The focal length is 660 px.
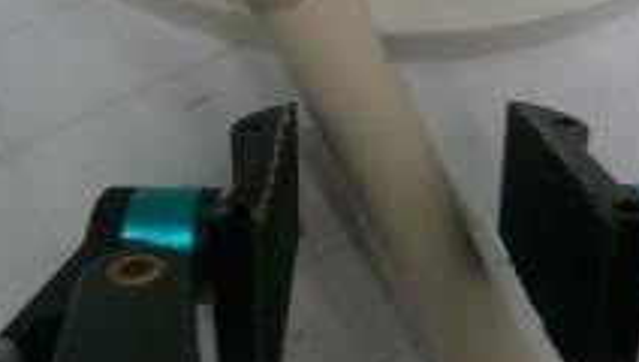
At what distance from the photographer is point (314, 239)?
11.0 cm

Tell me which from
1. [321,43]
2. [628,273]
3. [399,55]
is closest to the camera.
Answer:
[628,273]

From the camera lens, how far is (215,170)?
0.111 meters

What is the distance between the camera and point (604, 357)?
7.1 cm

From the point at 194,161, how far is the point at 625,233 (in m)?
0.069

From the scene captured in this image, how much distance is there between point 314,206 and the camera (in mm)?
110

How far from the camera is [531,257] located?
0.084m

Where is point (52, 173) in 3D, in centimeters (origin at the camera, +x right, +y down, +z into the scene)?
(-4.4, -0.1, 10.9)

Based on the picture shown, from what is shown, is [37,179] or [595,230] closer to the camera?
[595,230]

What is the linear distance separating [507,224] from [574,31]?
45 mm

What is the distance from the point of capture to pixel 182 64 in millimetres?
113

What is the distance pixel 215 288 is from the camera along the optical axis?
2.74 inches

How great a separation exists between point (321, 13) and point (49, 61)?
49 mm

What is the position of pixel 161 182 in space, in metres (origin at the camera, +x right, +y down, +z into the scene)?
(-0.026, 0.000, 0.110)

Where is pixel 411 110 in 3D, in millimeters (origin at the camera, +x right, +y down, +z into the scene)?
(13, -10, 95)

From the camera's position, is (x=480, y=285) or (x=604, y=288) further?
(x=480, y=285)

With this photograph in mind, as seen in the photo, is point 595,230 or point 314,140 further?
point 314,140

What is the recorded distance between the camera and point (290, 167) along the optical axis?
86 mm

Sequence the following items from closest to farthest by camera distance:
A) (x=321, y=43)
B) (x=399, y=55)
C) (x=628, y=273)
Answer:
(x=628, y=273) → (x=321, y=43) → (x=399, y=55)

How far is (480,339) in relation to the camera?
103 millimetres

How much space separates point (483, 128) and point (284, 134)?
45 mm

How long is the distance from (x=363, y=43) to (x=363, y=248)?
35mm

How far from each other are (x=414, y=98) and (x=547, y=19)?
1.01 inches
